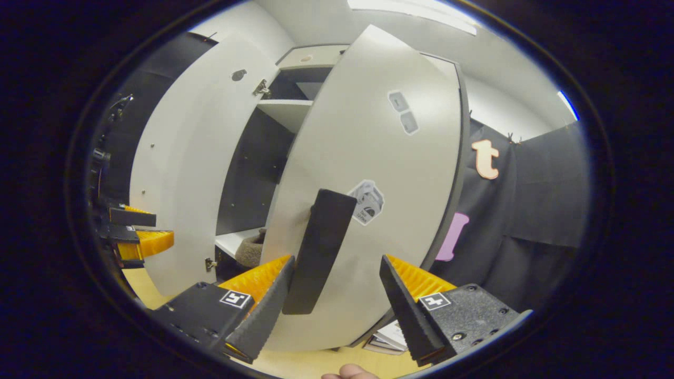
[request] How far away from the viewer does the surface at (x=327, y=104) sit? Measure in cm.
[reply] 19.4
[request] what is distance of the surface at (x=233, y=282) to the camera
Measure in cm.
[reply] 8.3
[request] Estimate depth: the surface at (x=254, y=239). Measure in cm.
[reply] 35.7
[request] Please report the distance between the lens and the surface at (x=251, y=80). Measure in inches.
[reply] 11.6
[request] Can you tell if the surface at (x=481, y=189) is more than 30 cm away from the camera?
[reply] yes
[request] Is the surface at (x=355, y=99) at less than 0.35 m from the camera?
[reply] yes
